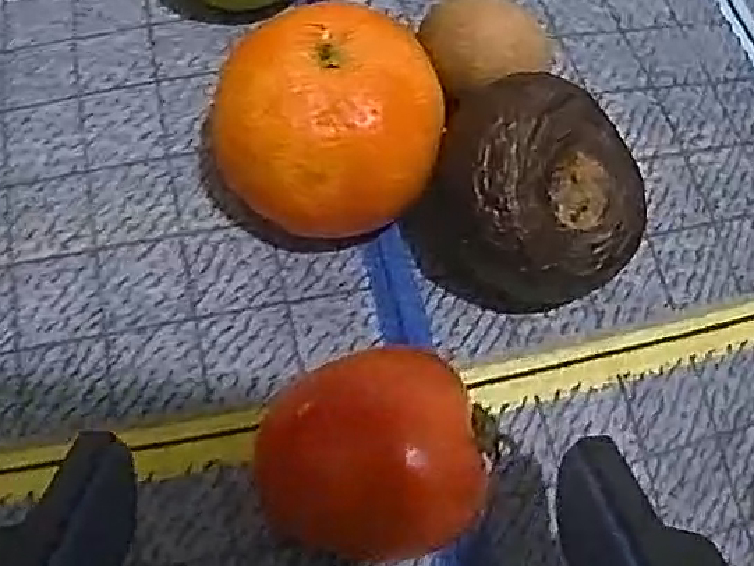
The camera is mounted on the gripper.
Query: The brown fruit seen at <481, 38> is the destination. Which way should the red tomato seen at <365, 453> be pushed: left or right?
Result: right
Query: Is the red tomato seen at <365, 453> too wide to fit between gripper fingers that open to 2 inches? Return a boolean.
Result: False
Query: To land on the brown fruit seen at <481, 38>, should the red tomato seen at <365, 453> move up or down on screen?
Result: up
